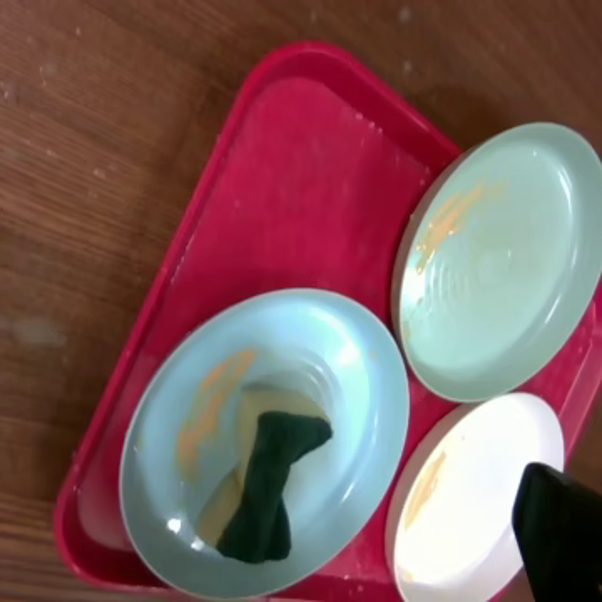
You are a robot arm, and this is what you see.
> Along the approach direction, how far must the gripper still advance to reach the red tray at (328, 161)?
The red tray at (328, 161) lies ahead of the gripper tips, along the gripper axis, by 23.1 cm.
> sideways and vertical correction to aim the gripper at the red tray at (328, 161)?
For a straight-on approach to the red tray at (328, 161), shift the end effector 4.5 cm to the right and 1.1 cm up.
